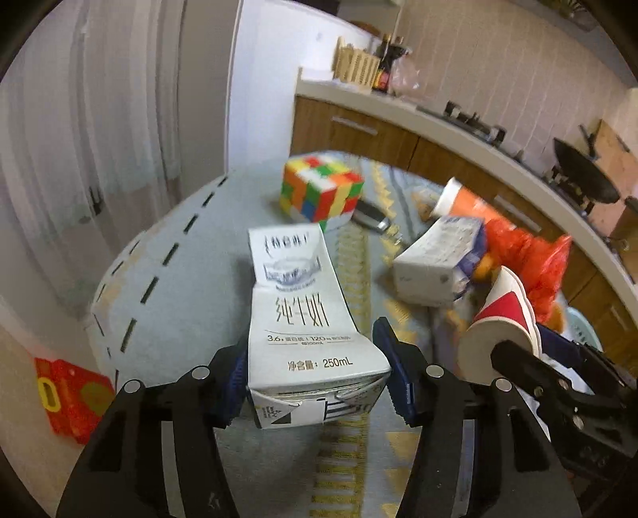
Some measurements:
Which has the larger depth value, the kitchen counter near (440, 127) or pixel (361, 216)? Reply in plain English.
Looks like the kitchen counter near (440, 127).

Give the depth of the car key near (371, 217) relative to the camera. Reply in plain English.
Looks like 25.4 cm.

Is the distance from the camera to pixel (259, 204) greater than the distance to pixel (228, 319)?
yes

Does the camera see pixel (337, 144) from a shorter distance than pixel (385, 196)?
no

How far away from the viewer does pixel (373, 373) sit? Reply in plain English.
Its depth is about 8.7 cm.

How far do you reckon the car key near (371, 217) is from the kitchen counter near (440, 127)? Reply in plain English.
That's roughly 38.7 cm.

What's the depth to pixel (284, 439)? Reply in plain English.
Around 11.7 cm.

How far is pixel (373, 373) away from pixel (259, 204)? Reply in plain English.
It's about 21.3 cm.

